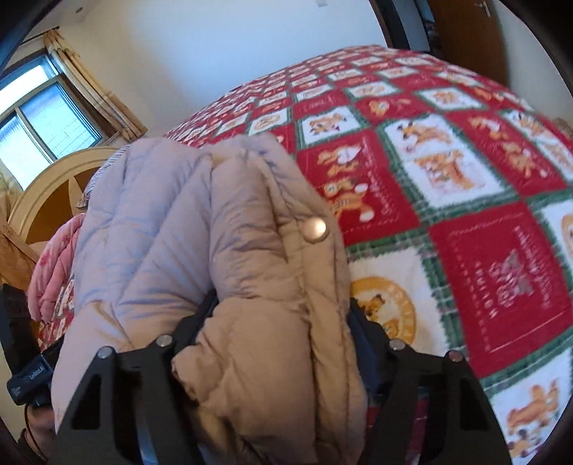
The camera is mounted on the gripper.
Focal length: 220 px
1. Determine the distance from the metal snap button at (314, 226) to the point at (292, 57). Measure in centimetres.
197.6 cm.
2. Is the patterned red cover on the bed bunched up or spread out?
It is spread out over the bed.
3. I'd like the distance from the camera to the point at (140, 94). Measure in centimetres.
135.5 cm.
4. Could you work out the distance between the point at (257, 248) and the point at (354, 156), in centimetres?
13.9 cm.
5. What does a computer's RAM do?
Temporarily stores data in use
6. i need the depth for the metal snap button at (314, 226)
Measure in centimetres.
11.3 cm.
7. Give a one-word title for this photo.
Bedroom
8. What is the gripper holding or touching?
A crumpled grey and tan cloth
